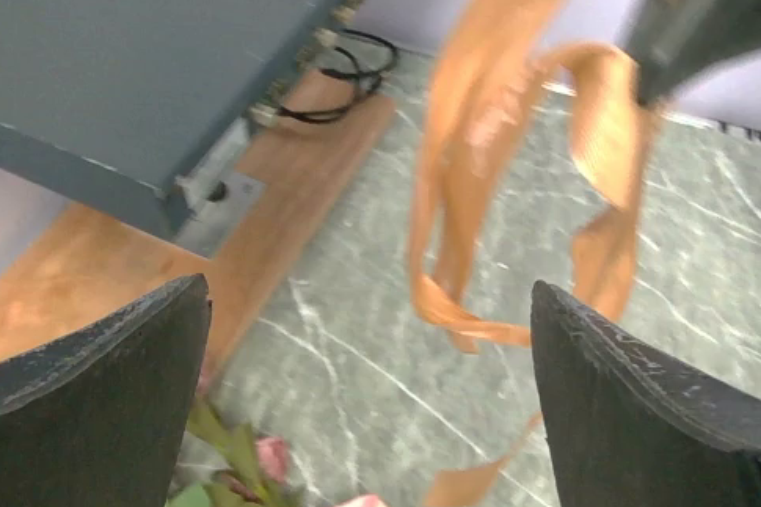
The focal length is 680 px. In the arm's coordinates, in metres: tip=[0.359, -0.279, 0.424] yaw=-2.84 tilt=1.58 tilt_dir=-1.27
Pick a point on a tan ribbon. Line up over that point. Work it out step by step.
Tan ribbon: at (487, 83)
Where the gripper would land: below the picture
Gap right in the picture ≈ 0.030 m
Gap up in the picture ≈ 0.057 m
Picture right, in the arm's axes = (cos(yaw), sin(yaw)) = (cos(-2.84), sin(-2.84)) = (-0.955, -0.297)
Picture up, in the arm's axes = (-sin(yaw), cos(yaw)) = (0.297, -0.955)
Move = gap right × picture right + gap up × picture up = 0.030 × (-0.955, -0.297) + 0.057 × (0.297, -0.955) = (-0.012, -0.063) m
Target = tip + move = (0.359, -0.279) + (-0.012, -0.063) = (0.347, -0.342) m
Length of the move = √((-0.012)² + (-0.063)²) = 0.064 m
Lined up before the move (within 0.02 m)? 0.064 ≥ 0.02, so no
